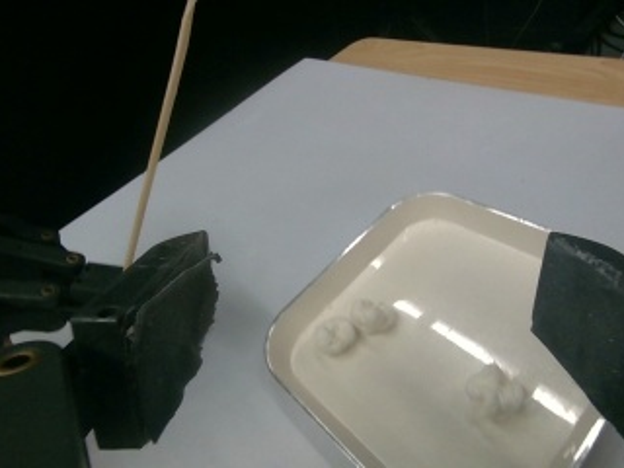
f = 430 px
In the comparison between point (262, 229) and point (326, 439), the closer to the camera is point (326, 439).
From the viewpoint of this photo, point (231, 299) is 29 cm away.
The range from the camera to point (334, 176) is 35 cm.
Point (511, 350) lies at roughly 20 cm from the camera.
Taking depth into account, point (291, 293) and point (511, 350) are 13 cm apart.
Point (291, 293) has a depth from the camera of 28 cm.
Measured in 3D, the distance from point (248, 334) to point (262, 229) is 10 cm.
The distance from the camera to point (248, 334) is 27 cm.
